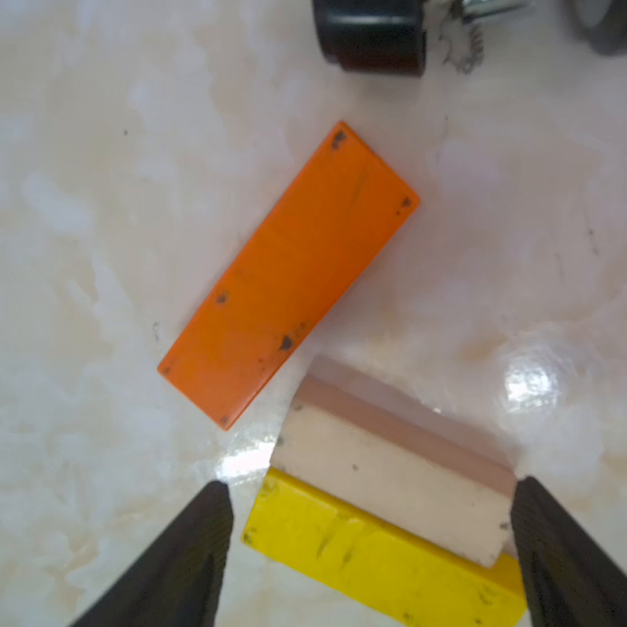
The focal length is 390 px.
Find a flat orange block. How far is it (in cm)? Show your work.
Location: (289, 275)
Endpoints: (184, 395), (382, 159)
Size in pixels = sqrt((382 - 184)^2 + (395 - 159)^2) = 308 px
Actual size ≈ 8.8 cm
Depth = focal length * actual size / size in pixels = 390 * 8.8 / 308 = 11.1 cm
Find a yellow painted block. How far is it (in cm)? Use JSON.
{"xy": [372, 557], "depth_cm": 12.1}
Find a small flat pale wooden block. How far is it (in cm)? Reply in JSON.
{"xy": [393, 483], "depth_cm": 11.7}
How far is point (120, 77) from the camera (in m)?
0.117
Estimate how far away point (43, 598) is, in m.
0.164
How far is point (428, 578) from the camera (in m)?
0.119
